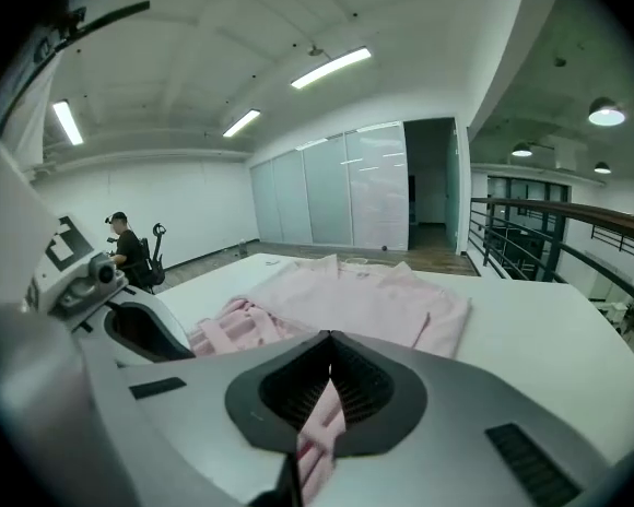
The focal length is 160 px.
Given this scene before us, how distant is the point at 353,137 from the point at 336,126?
46.3cm

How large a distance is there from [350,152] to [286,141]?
1.730 m

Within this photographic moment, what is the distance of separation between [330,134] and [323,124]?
1.053 ft

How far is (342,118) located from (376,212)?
2.004 m

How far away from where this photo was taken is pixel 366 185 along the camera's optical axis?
2.947 metres

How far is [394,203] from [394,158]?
81.1 cm

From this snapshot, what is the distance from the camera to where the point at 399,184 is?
8.546ft

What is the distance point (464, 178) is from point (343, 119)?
2.444 metres

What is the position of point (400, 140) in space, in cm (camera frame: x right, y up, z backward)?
(141.6, 196.1, -231.2)

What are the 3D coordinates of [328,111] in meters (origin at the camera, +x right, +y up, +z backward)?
(0.192, 2.895, -2.761)

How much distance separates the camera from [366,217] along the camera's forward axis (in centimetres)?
316.9

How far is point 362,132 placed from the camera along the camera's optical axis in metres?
2.610

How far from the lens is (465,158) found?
1.842 metres

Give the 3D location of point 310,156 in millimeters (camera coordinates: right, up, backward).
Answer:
(-156, 2162, -3392)

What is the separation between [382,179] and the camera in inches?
108.38

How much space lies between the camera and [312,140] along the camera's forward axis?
3219mm

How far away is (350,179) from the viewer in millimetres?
3092

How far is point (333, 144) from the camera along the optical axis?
3.002 m
